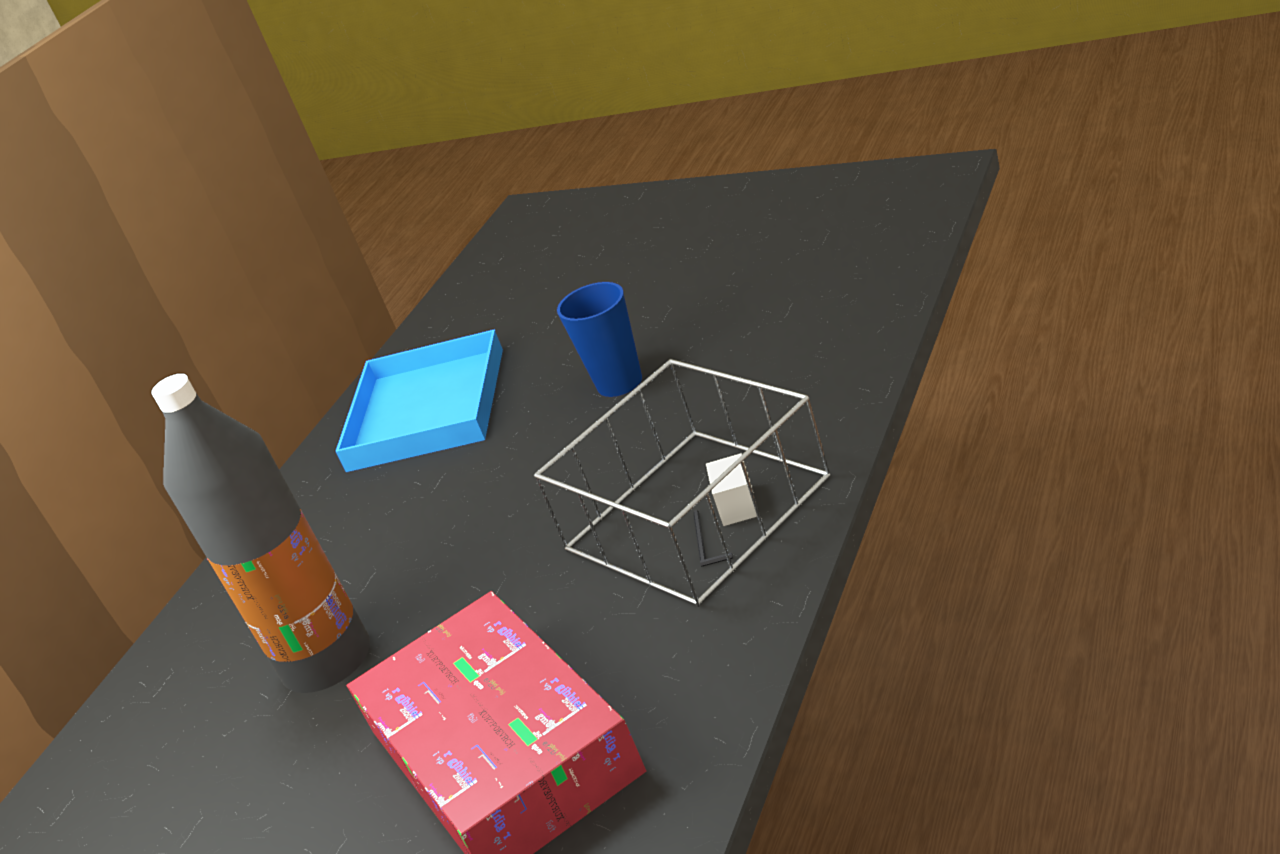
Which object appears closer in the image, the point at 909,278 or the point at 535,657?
the point at 535,657

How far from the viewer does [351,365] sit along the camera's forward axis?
2.245 meters

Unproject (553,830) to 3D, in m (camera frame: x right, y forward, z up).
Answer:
(-0.064, 1.081, -0.299)

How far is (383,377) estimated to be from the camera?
1.738 meters

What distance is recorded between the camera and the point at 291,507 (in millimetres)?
1240

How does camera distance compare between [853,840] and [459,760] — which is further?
[853,840]

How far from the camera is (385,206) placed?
4133mm

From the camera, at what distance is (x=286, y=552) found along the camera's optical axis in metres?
1.234

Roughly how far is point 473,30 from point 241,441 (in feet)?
10.411

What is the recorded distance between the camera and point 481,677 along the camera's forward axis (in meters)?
1.163

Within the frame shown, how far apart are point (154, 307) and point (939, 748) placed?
120.0cm

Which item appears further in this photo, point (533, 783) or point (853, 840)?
point (853, 840)

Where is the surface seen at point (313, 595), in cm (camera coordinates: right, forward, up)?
(-28.3, 126.3, -14.6)

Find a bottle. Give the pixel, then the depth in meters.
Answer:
(258, 542), 1.215 meters

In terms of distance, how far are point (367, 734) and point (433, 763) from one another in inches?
6.24

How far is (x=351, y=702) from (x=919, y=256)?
0.781 m

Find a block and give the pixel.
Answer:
[731,492]

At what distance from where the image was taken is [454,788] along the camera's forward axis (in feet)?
3.519

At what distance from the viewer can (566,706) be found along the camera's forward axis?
1108 mm
